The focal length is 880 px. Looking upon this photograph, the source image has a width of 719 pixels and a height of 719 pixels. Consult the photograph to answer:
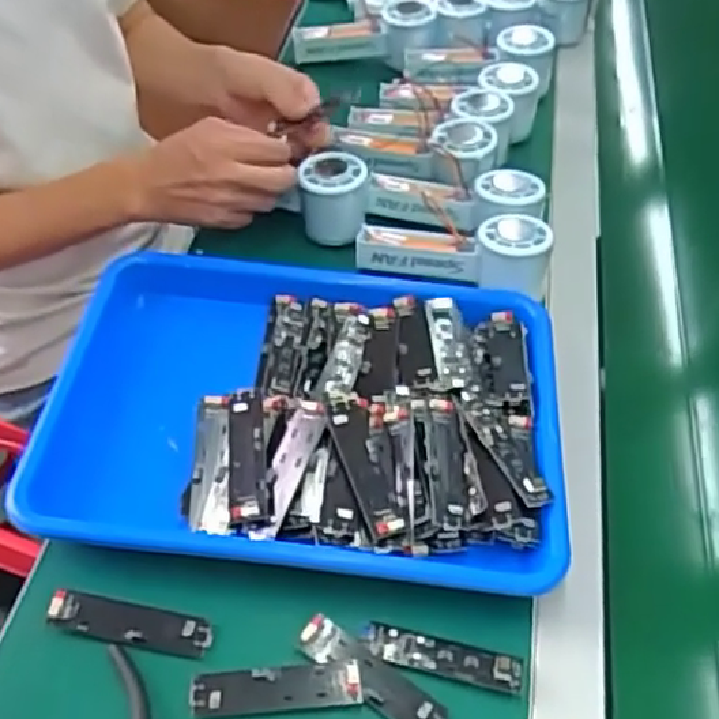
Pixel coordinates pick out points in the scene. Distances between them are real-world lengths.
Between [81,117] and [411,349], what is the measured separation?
354 millimetres

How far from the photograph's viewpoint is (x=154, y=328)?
25.88 inches

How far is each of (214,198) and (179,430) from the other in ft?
0.653

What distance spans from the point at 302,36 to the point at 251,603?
63.8 cm

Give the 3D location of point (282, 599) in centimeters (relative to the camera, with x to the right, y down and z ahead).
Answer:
(-4.5, 14.0, 50.9)

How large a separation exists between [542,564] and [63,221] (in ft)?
1.506

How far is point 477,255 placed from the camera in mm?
687

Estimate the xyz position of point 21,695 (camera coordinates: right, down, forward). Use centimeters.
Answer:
(-18.1, 17.9, 46.6)

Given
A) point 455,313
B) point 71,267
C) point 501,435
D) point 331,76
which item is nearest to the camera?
point 501,435

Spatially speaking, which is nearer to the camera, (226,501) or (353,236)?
(226,501)

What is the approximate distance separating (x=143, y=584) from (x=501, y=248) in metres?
0.361

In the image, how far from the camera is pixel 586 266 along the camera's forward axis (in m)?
0.894

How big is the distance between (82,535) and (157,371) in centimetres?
15.8

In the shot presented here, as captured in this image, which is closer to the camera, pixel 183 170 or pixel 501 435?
pixel 501 435

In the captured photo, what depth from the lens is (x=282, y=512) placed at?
0.530 m

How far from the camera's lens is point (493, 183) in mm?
726

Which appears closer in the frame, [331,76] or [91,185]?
[91,185]

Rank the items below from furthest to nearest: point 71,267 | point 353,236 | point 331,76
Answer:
1. point 331,76
2. point 71,267
3. point 353,236

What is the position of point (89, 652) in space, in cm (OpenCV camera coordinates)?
(-15.1, 16.4, 48.7)

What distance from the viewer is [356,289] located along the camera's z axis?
66.7 centimetres

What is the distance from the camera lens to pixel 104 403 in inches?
23.71

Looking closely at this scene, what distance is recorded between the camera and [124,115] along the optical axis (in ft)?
2.732

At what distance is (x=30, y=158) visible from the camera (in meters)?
0.712
